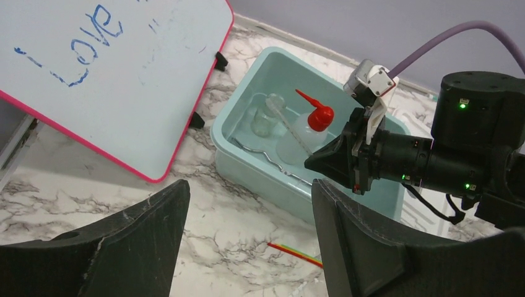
how far ahead along the gripper direction is the teal bin at pixel (279, 73)
A rough figure will do. -> About 319 mm
Is the target, the bottle at pixel (312, 123), left or right of where the fingers are? -> Right
Q: lateral offset of the teal bin at pixel (279, 73) from the end effector's fingertips. A rough figure will do. -> Right 35 mm
How far should I advance the hand so its fingertips are level with the bottle at pixel (312, 123)? A rough figure will do. -> About 223 mm
